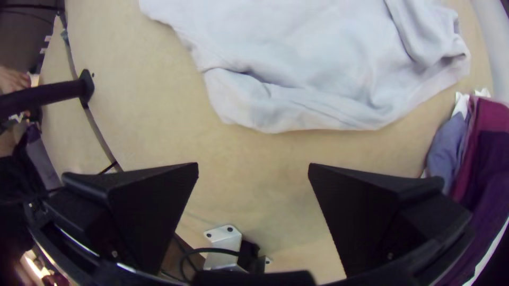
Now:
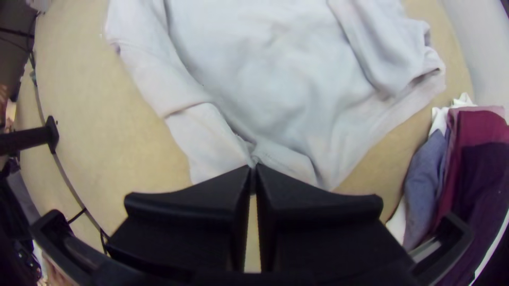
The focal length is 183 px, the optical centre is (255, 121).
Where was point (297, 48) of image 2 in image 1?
[348, 15]
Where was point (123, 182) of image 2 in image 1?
[165, 131]
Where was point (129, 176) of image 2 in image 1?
[175, 123]
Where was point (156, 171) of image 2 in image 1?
[207, 117]
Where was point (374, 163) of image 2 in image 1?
[405, 129]
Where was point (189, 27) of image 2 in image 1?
out of view
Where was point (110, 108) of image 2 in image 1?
[161, 55]
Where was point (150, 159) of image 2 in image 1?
[203, 104]
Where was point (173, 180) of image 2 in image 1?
[224, 126]
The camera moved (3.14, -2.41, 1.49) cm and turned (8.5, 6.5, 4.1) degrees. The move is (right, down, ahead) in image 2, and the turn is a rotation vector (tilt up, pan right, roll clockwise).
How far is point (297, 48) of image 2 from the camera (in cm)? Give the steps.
Same point in image 1: (348, 15)
Lens distortion: too large to triangulate
Depth ~ 15.2 cm
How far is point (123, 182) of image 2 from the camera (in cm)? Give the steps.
Same point in image 1: (165, 131)
Lens distortion: too large to triangulate
Depth ~ 15.9 cm
